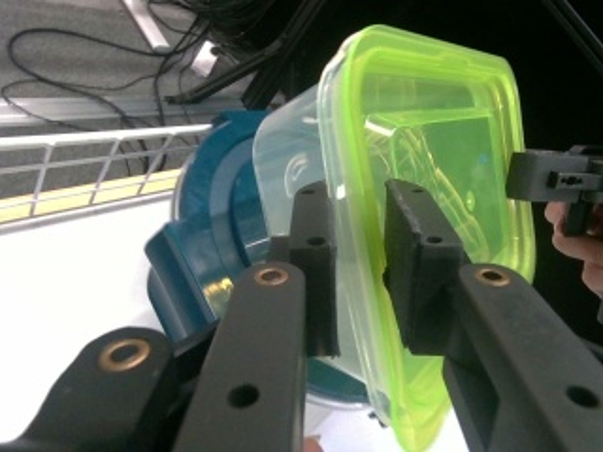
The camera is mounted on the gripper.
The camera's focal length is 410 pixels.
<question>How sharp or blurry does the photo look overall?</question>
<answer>Slightly soft and grainy</answer>
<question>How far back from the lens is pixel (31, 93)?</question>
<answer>126.0cm</answer>
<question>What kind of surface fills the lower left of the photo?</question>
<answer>It is a plain, bright white surface, like a tabletop.</answer>
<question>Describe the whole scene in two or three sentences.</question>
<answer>A black gripper holds the rim of a clear plastic container with a bright green lid, tilted over a dark teal round object on a white surface. A white wire rack and a grey floor with tangled black cables are visible behind it. Part of a person's hand shows at the right edge, next to another black gripper-like part.</answer>
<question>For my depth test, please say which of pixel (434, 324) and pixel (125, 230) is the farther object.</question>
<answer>pixel (125, 230)</answer>
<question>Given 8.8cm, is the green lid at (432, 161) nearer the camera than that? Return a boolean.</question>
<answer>false</answer>
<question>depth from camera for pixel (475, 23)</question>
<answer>118.1cm</answer>
